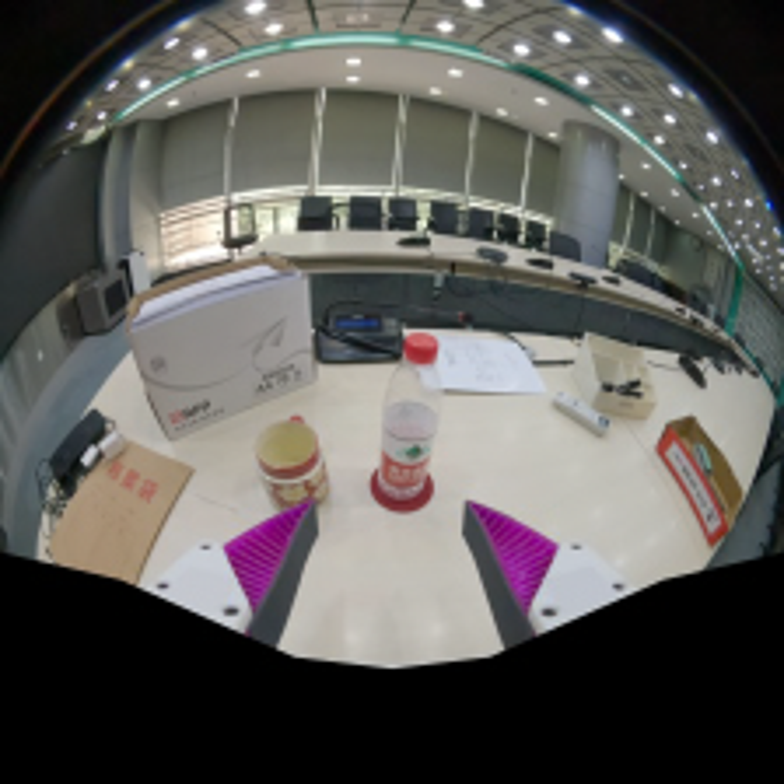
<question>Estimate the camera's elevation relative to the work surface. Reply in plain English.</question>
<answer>The camera is at 14.3 in.</answer>
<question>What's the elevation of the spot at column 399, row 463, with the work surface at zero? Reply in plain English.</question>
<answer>It's 3.5 in up.</answer>
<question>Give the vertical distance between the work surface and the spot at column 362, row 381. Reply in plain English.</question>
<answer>Its height is 0.0 in.</answer>
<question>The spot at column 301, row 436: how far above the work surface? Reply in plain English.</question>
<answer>It's 3.7 in up.</answer>
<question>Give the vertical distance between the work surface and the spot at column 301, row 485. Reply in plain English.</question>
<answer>Its height is 2.5 in.</answer>
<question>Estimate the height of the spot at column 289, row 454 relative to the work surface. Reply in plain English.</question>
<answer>It's 3.7 in up.</answer>
